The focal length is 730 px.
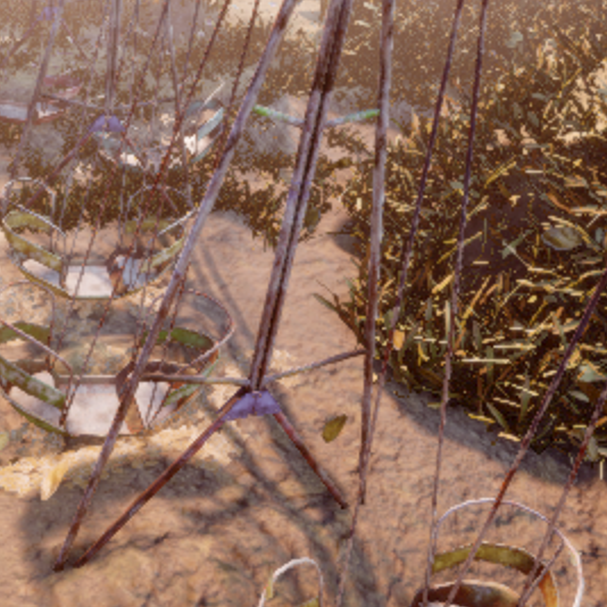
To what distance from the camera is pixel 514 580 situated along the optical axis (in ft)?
25.5

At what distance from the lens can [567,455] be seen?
9.10 meters

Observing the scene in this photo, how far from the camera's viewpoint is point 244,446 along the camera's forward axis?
8404mm

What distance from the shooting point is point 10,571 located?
6293 millimetres

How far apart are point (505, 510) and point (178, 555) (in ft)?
11.8

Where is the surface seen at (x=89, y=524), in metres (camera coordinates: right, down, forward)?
(-2.05, 2.06, 6.98)

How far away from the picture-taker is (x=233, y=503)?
24.9ft

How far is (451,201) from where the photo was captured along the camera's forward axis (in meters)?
11.9

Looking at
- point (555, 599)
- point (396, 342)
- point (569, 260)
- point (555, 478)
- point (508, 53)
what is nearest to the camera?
point (555, 599)

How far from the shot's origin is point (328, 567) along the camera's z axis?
23.5 ft

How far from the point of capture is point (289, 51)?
19552 mm

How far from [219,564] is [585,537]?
403cm

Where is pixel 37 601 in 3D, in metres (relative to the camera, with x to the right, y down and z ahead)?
(-2.22, 2.44, 6.12)

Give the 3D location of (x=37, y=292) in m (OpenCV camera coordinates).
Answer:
(-3.67, -0.18, 9.74)

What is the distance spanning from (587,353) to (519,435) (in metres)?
1.44

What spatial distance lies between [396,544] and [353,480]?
0.78 m

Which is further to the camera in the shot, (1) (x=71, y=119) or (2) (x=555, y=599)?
(1) (x=71, y=119)

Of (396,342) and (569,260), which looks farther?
(569,260)

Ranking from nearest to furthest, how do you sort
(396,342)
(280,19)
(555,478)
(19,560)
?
1. (280,19)
2. (19,560)
3. (396,342)
4. (555,478)

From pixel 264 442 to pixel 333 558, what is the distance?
168cm

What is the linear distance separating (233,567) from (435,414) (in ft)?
11.2

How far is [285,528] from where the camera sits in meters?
7.31

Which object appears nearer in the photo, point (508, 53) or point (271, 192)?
point (271, 192)
